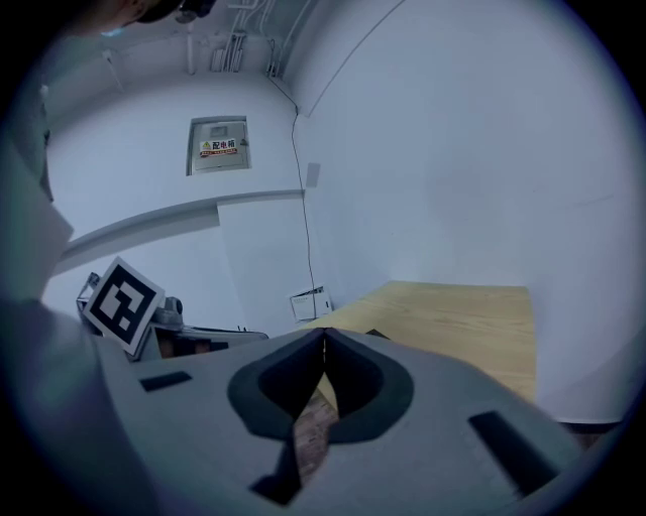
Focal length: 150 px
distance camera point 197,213 0.871 m
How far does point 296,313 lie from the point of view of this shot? 1.086 m
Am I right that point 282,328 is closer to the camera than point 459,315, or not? no
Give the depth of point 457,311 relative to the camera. 0.334 m
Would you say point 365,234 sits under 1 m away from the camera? yes
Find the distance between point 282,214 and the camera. 1.078 m
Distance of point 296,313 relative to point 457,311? 0.995 m
